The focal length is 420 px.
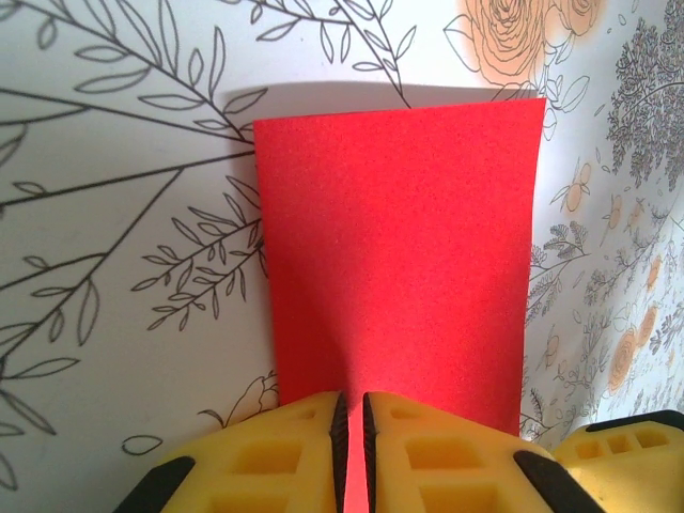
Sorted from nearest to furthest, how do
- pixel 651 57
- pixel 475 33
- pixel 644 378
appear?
pixel 475 33, pixel 651 57, pixel 644 378

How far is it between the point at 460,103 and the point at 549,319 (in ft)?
0.329

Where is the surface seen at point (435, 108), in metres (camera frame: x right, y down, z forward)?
(0.020, -0.033, 0.092)

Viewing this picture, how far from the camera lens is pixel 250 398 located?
7.9 cm

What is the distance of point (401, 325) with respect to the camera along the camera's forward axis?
10.0 centimetres

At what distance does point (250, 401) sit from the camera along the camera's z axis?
0.079m

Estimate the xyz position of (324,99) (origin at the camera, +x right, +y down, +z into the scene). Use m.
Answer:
(-0.004, -0.029, 0.076)

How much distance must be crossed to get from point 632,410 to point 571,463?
0.152 m

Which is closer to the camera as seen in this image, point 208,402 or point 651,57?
point 208,402

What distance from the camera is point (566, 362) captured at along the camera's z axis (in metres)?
0.183

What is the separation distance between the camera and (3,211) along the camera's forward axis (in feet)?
0.164

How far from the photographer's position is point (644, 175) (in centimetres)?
20.0

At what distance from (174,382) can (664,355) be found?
368mm

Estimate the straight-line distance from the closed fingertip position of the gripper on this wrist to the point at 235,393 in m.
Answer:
0.029

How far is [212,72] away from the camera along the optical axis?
62mm

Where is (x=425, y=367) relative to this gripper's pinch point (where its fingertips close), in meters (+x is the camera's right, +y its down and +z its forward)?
(0.019, -0.005, 0.016)

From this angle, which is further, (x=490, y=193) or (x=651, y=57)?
(x=651, y=57)

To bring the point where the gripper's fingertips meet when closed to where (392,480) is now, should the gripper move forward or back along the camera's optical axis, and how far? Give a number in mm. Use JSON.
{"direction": "back", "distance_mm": 36}

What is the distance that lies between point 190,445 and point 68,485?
0.057ft

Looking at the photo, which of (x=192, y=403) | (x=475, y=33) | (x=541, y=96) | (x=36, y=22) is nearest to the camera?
(x=36, y=22)

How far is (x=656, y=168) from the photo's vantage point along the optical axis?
21.0 centimetres

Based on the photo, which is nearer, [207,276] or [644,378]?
[207,276]

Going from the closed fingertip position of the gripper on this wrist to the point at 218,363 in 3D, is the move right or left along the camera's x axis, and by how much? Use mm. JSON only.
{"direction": "left", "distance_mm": 24}

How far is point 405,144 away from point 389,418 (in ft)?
0.179

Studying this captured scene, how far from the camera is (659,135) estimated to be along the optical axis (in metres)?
0.202

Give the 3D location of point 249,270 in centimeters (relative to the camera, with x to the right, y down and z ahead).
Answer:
(-1.7, 0.2, 7.3)
